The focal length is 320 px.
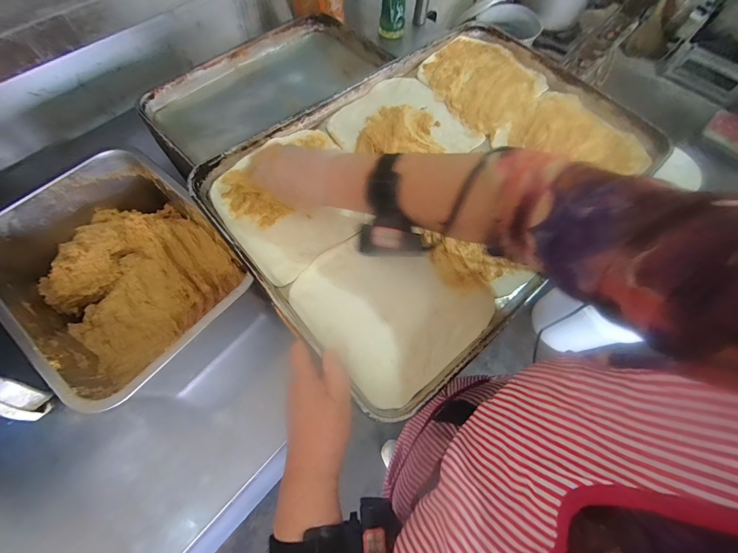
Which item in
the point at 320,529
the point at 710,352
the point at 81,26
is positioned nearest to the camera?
the point at 710,352

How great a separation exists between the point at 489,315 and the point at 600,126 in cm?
38.5

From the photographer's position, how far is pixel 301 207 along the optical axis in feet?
1.180

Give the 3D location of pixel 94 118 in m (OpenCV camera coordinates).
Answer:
(-0.634, -0.366, 0.737)

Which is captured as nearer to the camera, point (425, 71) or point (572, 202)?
point (572, 202)

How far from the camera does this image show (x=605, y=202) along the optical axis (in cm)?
21.3

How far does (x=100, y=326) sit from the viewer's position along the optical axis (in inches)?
18.46

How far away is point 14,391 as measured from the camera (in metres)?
0.417

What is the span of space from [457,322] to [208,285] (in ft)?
1.302

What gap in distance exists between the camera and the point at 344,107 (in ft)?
1.650

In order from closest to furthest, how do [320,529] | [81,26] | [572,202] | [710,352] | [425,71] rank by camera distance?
[710,352] < [572,202] < [320,529] < [81,26] < [425,71]

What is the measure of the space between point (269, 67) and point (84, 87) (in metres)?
0.446

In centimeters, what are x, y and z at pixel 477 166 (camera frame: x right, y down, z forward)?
(9.4, -9.6, 27.7)

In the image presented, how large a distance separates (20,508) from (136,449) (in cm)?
17.5

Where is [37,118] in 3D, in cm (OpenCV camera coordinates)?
(-68.7, -32.8, 66.1)

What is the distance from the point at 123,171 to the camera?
1.743 ft

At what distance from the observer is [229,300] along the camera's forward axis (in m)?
0.402

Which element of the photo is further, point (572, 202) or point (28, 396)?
point (28, 396)

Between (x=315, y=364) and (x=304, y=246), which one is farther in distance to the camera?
(x=304, y=246)

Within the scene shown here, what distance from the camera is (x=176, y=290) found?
19.93 inches

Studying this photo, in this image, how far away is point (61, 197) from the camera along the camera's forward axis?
1.615 ft

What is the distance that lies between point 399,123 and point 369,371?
36.6cm

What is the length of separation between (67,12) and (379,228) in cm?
49.0
